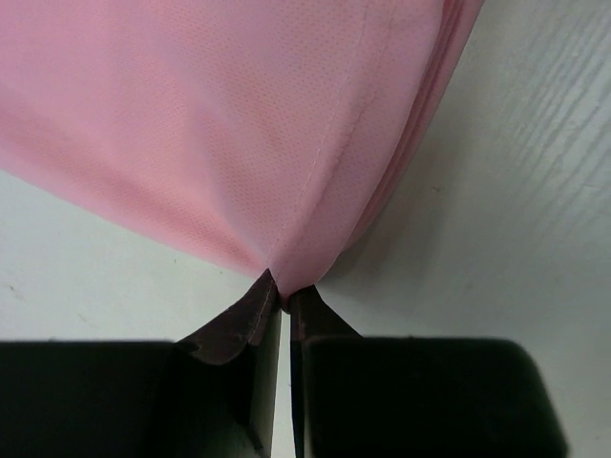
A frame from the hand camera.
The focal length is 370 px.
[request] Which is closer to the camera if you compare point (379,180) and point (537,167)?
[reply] point (537,167)
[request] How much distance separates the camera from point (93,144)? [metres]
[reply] 0.165 meters
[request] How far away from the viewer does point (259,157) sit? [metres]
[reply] 0.135 meters
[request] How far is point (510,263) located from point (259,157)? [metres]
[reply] 0.091 meters
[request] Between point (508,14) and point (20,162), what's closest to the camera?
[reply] point (508,14)
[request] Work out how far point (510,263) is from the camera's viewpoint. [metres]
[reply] 0.116 meters
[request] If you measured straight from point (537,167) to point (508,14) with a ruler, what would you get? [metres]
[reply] 0.039 meters
